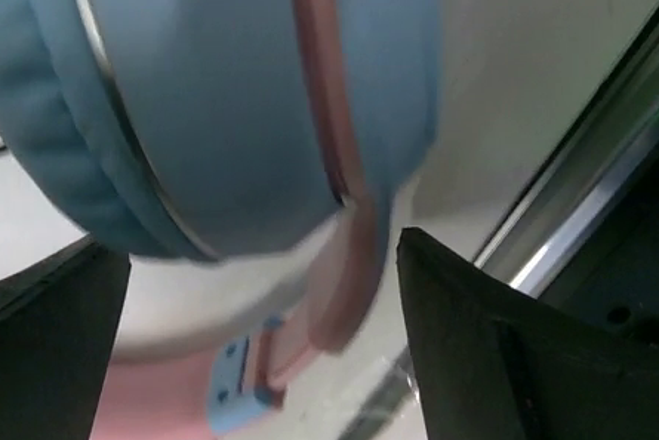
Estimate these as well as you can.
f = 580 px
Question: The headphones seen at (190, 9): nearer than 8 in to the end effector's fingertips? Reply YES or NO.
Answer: YES

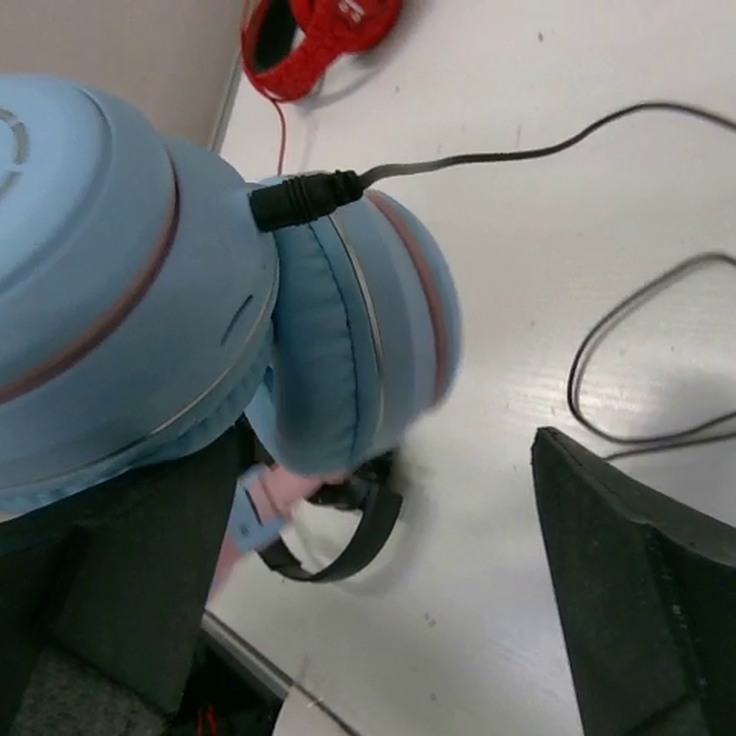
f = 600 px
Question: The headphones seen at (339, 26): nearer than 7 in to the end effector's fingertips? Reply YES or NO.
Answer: NO

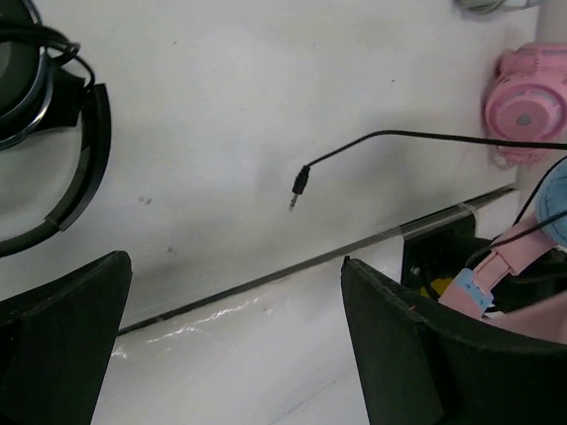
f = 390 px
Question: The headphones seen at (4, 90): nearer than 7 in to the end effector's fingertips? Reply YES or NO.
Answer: YES

